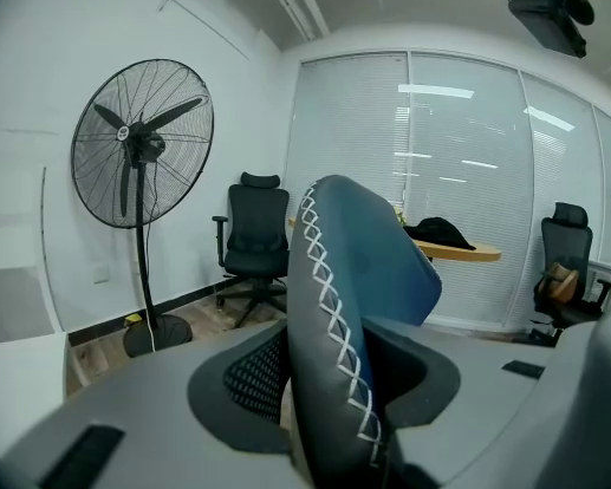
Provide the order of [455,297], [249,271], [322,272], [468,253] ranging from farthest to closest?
[455,297], [249,271], [468,253], [322,272]

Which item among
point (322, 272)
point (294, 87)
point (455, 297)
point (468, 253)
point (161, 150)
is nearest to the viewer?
point (322, 272)

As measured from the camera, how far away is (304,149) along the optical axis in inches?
57.34

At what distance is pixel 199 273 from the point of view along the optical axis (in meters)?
1.277

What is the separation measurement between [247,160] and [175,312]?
1.325 m

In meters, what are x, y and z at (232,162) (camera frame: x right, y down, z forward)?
(-0.603, -0.659, 1.313)

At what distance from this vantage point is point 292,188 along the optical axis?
5.096 ft

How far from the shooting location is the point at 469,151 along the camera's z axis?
2.949 feet

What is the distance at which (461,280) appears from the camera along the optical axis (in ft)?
3.505

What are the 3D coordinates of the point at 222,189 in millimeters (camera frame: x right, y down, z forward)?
(-661, -428, 1314)

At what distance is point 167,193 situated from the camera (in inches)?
24.04

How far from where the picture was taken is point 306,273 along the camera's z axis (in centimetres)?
9.0

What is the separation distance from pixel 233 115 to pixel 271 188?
68.5 centimetres

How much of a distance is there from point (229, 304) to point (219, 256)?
1.437ft

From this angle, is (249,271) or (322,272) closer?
(322,272)

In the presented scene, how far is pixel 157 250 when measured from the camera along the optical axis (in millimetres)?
973

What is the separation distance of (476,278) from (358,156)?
133.7 cm

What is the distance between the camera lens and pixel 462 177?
961 millimetres

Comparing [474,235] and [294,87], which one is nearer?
[474,235]

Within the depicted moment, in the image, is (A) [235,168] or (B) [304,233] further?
(A) [235,168]

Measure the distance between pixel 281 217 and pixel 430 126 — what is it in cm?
140.3

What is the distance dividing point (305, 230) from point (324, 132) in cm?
158.7

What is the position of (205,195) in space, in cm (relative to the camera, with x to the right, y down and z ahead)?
(-74.5, -35.2, 120.1)
